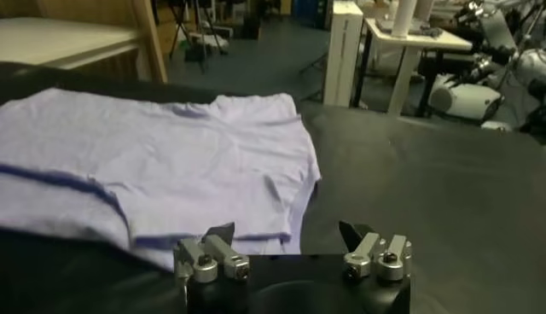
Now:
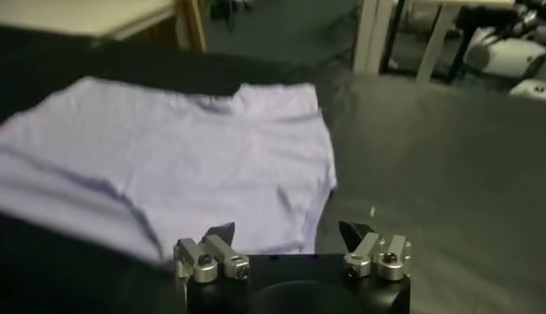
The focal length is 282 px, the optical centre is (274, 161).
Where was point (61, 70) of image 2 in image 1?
out of view
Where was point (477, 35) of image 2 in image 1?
[438, 80]
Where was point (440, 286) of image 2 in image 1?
out of view
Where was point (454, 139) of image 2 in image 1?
[438, 178]
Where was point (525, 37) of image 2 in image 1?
[480, 83]
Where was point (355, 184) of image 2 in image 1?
[317, 241]
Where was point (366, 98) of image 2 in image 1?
[332, 131]
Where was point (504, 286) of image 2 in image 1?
out of view
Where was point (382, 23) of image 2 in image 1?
[349, 62]
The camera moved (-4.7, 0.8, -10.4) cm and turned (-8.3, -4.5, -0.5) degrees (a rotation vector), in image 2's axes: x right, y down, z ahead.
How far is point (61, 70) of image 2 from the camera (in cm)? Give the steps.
In image 1: out of view, so can't triangulate
Depth ≈ 68.7 cm
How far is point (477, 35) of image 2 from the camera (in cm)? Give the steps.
In image 1: (438, 80)
Lens distortion: small
Without the rotation = (438, 80) rotated by (8.3, 4.5, 0.5) degrees = (481, 29)
Parallax in y = 29 - 35 = -6 px, too small to triangulate
Depth ≈ 229.2 cm
